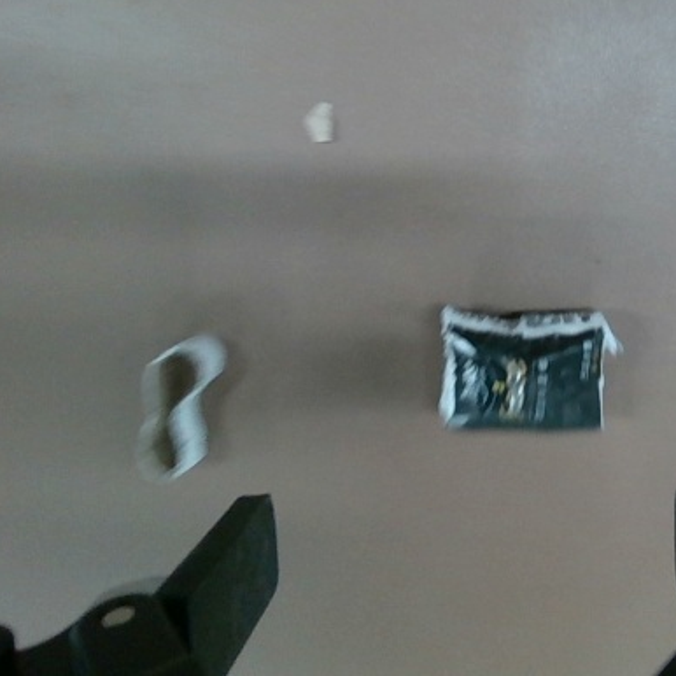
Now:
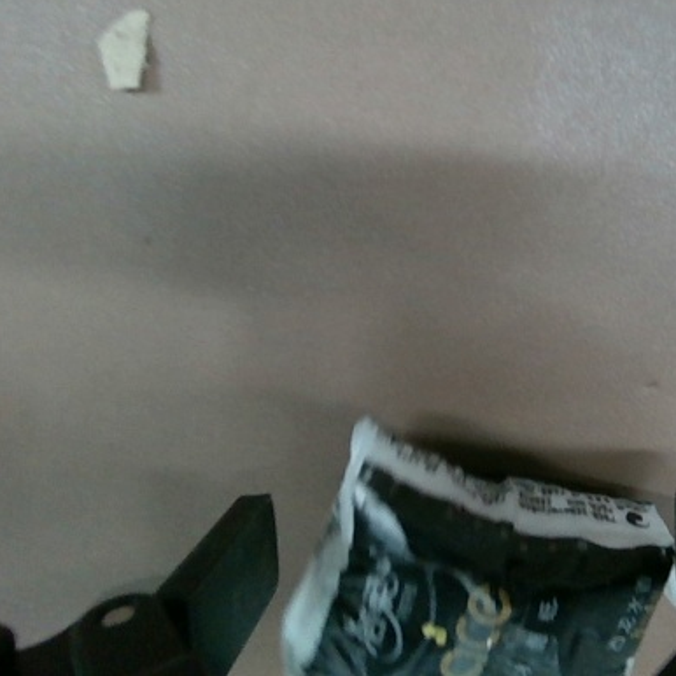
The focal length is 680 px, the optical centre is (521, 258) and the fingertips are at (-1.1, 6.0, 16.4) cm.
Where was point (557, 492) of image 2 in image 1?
[547, 316]
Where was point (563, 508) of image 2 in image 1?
[548, 322]
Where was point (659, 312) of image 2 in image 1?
[597, 226]
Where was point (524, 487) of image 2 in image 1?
[530, 317]
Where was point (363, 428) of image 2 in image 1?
[446, 309]
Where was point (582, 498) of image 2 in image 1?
[559, 315]
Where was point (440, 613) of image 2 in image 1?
[498, 376]
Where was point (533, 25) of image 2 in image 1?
[519, 88]
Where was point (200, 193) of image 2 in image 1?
[363, 191]
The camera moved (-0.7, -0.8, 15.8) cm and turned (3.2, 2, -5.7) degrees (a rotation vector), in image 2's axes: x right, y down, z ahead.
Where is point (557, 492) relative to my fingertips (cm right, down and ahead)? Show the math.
Match in image 1: (547, 316)
Lens distortion: small
Corrected for the turn = (547, 316) rotated by (-3.2, -2, 5.7) degrees = (516, 356)
Parallax in y = 356 - 492 = -136 px
Pixels from centre = 356 - 258 = 98 px
Depth = (focal length * move down - pixels from centre * move ahead) / parallax = (680 * (-0.8) - 98 * 15.8) / (-136) = (-544 - 1548.4) / (-136) = -2092.4 / (-136) = 15.4 cm
Right of the camera = (x - centre x) * depth / focal length = (557 - 521) * 15.4 / 680 = 0.8 cm
Down from the camera = (y - centre y) * depth / focal length = (492 - 258) * 15.4 / 680 = 5.3 cm
Offset = (right, down, depth) - fingertips = (0.8, 5.3, 15.4) - (-1.1, 6.0, 16.4) = (1.9, -0.7, -1.0) cm
Would the fingertips close on that exact spot? yes
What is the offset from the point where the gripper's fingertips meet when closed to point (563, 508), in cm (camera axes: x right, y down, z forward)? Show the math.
Match in image 1: (548, 322)
Lens distortion: small
Corrected for the turn = (548, 322) rotated by (-3.2, -2, 5.7) degrees = (516, 362)
Parallax in y = 362 - 508 = -146 px
Pixels from centre = 362 - 258 = 104 px
Depth = (focal length * move down - pixels from centre * move ahead) / parallax = (680 * (-0.8) - 104 * 15.8) / (-146) = (-544 - 1643.2) / (-146) = -2187.2 / (-146) = 15.0 cm
Right of the camera = (x - centre x) * depth / focal length = (563 - 521) * 15.0 / 680 = 0.9 cm
Down from the camera = (y - centre y) * depth / focal length = (508 - 258) * 15.0 / 680 = 5.5 cm
Offset = (right, down, depth) - fingertips = (0.9, 5.5, 15.0) - (-1.1, 6.0, 16.4) = (2.0, -0.5, -1.4) cm
Would the fingertips close on that exact spot? yes
